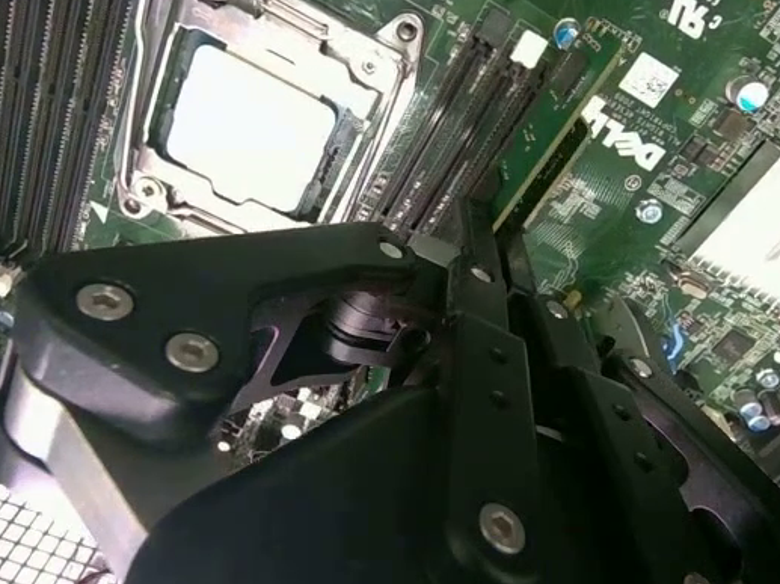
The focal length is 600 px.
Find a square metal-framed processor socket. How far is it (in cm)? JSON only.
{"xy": [264, 107], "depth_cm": 17.3}
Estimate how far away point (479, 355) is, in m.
0.094
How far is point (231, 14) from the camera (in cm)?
16.1
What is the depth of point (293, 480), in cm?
6.7
